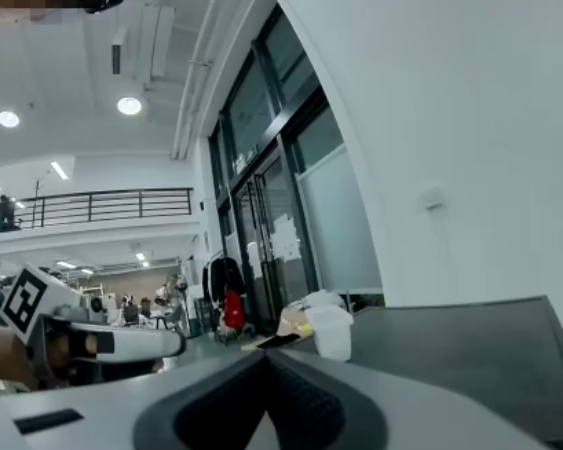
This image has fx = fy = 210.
Who's farther from the camera here, point (97, 143) or point (413, 179)? point (97, 143)
Let me know the depth of point (383, 218). Report lengths in m. Digits only. 1.10
Is it the case that point (131, 169) is closer to the camera than point (222, 302)? Yes or no? No.
I want to know how far point (331, 101) is from the camera. Report lengths in m. Digits only. 1.35
Depth reading at point (218, 211)? Report lengths in m. Digits only. 4.55
What distance separates point (383, 218) from point (413, 179)? Report lengths in m. Digits only. 0.26
